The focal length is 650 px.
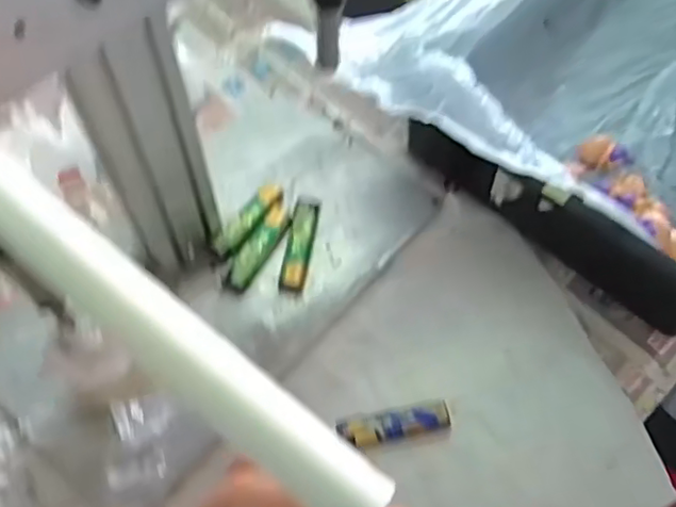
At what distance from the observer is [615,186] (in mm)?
546

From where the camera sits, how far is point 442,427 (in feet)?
1.511

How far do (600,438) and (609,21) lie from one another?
1.310ft

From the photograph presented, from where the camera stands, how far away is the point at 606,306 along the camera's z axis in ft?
1.683

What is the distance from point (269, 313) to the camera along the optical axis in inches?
19.81

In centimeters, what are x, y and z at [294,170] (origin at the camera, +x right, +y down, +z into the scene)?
(-3.8, -7.2, 57.3)

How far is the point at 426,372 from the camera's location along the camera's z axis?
1.596ft

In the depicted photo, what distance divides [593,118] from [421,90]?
0.223 m

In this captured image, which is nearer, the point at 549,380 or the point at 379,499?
the point at 379,499

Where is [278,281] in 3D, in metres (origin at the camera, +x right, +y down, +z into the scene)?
(-0.047, 0.022, 0.515)

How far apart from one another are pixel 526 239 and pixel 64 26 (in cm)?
38.5

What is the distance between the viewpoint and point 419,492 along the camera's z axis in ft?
1.470

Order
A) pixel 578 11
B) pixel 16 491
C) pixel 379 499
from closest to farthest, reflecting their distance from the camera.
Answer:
1. pixel 379 499
2. pixel 16 491
3. pixel 578 11

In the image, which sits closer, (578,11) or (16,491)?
(16,491)

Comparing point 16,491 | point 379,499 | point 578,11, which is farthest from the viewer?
point 578,11

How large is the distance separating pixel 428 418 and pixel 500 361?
76 millimetres

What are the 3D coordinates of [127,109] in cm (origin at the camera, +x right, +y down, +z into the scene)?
(-12.1, -8.3, 37.4)

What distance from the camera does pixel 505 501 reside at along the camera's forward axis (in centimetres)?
44.2

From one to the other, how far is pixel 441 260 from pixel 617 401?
0.547ft

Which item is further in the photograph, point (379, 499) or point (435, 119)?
point (435, 119)

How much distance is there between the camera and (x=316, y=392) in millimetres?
482

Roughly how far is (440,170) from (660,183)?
0.185 m

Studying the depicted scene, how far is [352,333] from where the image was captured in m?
0.506
